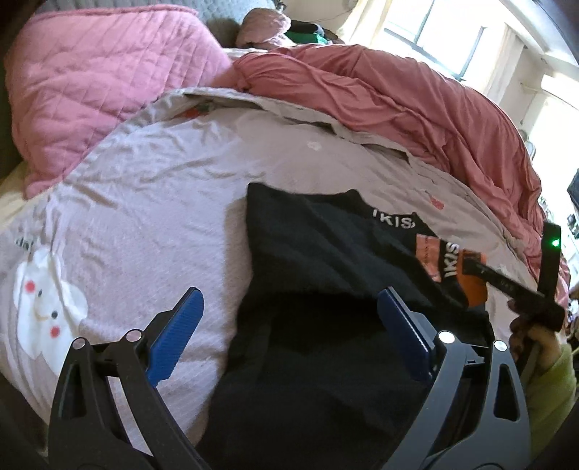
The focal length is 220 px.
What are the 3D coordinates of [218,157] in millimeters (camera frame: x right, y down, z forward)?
(-109, -111, 315)

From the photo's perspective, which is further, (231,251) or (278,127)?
(278,127)

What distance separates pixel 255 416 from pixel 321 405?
4.7cm

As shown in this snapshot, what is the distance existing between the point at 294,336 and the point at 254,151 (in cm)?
29.3

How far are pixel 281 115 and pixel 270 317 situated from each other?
438 millimetres

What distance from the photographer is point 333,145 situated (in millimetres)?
463

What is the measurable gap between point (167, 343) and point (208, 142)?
13.23 inches

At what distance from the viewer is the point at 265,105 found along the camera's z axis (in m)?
0.427

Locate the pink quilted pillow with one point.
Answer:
(101, 90)

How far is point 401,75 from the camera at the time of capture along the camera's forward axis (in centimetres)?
47.5

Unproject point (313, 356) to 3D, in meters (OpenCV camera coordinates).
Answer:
(0.019, 0.099, 0.154)

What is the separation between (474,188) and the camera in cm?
53.3

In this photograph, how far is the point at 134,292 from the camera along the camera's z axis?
5.95 inches

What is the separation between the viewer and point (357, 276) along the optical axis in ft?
0.641

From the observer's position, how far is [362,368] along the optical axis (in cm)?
15.2

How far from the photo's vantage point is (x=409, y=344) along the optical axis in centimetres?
7.3

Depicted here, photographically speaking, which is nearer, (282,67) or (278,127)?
(278,127)
